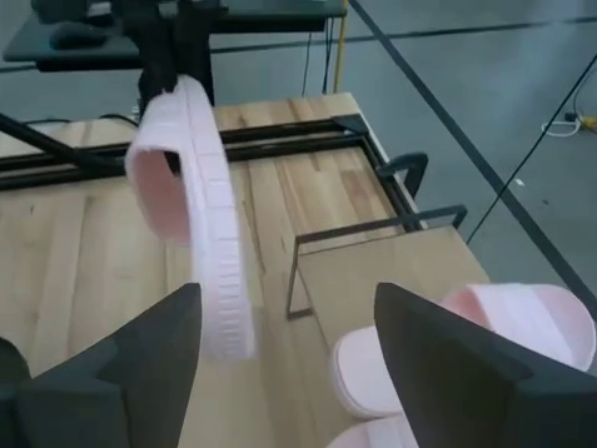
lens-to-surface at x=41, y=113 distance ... 208.2cm
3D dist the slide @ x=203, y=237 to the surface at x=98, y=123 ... 73.7cm
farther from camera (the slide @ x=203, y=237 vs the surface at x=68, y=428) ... the slide @ x=203, y=237
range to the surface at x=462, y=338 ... 7.7cm
